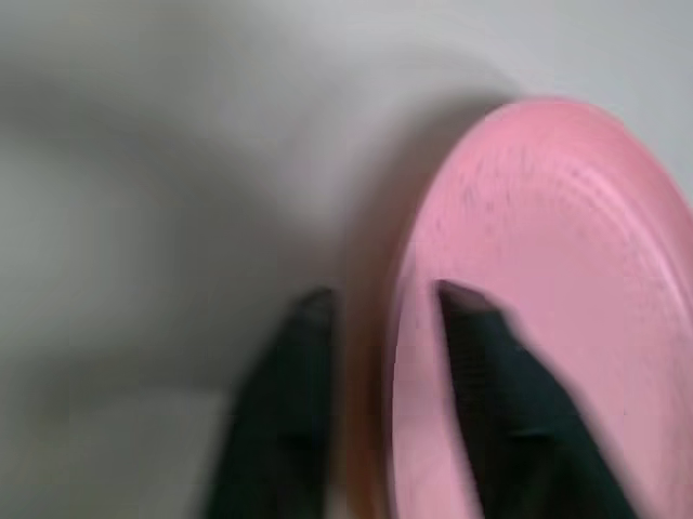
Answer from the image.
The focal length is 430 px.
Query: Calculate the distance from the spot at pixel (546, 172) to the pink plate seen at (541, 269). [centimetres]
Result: 3.6
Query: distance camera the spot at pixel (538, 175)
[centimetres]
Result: 15.5
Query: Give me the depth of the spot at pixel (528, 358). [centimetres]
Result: 7.1
